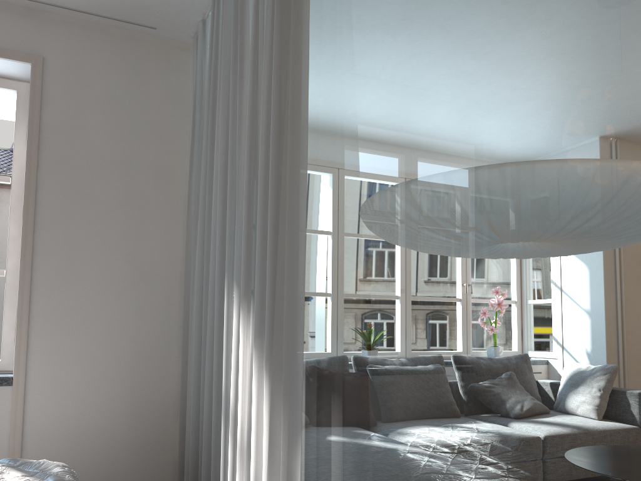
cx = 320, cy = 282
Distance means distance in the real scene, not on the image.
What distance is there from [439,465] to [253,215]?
1279 mm

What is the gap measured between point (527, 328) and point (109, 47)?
3080mm

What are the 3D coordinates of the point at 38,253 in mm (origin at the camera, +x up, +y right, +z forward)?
(150, -1503, 2950)

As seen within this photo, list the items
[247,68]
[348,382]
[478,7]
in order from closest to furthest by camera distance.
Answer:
1. [478,7]
2. [348,382]
3. [247,68]

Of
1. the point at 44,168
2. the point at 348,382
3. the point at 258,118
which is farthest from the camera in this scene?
the point at 44,168

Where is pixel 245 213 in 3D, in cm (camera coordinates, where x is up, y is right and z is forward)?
(26, -28, 207)

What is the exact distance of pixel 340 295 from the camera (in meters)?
1.59

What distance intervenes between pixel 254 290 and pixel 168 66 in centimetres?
191

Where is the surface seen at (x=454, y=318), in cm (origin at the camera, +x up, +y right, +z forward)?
(-7, 27, 112)

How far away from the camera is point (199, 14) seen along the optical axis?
3.04 m

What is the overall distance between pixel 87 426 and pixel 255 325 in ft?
5.40

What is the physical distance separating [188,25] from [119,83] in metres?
0.51

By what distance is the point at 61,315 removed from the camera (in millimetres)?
2975

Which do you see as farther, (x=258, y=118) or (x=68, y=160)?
(x=68, y=160)

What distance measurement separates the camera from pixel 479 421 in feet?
3.40

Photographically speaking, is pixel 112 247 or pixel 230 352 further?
pixel 112 247

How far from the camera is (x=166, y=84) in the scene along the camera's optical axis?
3.30 m

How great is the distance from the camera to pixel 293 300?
1635mm

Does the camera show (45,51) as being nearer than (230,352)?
No

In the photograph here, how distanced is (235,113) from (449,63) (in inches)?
52.3

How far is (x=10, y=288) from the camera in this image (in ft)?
10.1

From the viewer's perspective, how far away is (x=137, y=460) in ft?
10.1

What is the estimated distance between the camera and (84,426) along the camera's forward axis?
2981 mm
